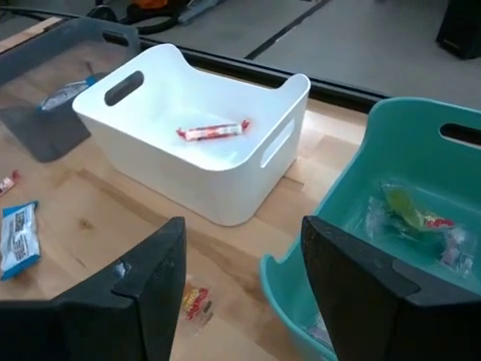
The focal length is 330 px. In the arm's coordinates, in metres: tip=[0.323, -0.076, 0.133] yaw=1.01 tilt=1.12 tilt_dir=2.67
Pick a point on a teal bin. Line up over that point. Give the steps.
Teal bin: pixel (460, 153)
Going straight down, the gripper lands at: (266, 310)
Offset right in the picture ~ 0.158 m
Offset up in the picture ~ 0.125 m
Picture right, in the arm's axes = (cos(yaw), sin(yaw)) = (cos(1.01), sin(1.01)) = (0.532, 0.847)
Picture up, in the arm's axes = (-sin(yaw), cos(yaw)) = (-0.847, 0.532)
Move = offset right * picture right + offset up * picture up = 0.158 * (0.532, 0.847) + 0.125 * (-0.847, 0.532) = (-0.022, 0.200) m
Goal = tip + move = (0.323, -0.076) + (-0.022, 0.200) = (0.301, 0.124) m
Length of the move = sqrt((-0.022)**2 + 0.200**2) = 0.201 m
Lined up before moving (within 0.02 m)? 0.201 >= 0.02, so no
